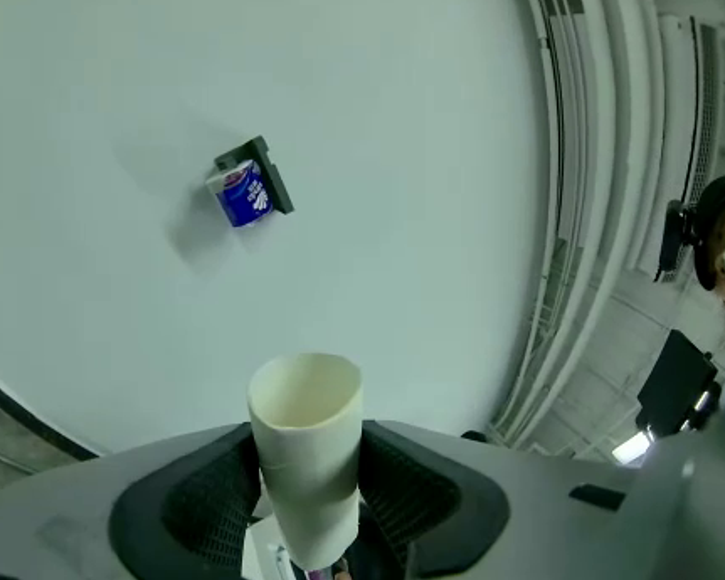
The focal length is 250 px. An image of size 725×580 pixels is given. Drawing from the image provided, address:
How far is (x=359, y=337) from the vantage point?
3.070ft

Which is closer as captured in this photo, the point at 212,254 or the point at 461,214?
the point at 212,254

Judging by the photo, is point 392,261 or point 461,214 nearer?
point 392,261

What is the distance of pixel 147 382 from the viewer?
537 mm

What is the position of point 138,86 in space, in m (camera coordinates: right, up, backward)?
(-0.407, 0.416, -0.298)

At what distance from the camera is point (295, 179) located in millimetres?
577

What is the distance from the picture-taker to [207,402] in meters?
0.68

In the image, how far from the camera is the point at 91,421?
0.46 meters

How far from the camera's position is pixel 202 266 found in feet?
1.73

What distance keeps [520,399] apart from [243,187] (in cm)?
324.2

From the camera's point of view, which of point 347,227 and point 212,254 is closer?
point 212,254

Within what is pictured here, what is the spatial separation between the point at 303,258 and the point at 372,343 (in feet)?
1.57

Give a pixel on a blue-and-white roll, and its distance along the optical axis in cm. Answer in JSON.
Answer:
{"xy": [248, 190], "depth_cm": 41.5}

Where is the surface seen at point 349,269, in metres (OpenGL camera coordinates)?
(-0.040, 0.062, -0.780)

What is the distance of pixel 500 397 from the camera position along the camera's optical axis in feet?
9.23

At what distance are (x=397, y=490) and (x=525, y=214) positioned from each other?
1.59 metres

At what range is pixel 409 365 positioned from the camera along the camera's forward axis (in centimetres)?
122.9

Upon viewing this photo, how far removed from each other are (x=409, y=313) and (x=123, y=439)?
118.1 cm

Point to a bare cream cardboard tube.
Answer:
(305, 414)
